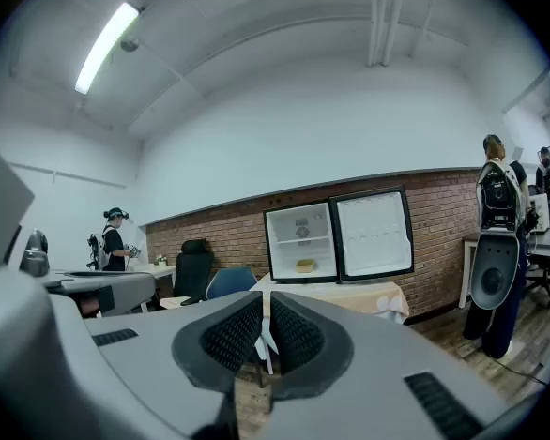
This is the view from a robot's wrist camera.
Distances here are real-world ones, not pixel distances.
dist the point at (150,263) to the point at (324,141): 3145 mm
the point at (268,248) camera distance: 902 mm
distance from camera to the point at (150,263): 1969 mm
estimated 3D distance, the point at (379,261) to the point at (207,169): 1717 mm
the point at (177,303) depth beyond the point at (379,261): 279 mm
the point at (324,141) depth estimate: 1120 mm
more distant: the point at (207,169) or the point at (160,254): the point at (160,254)
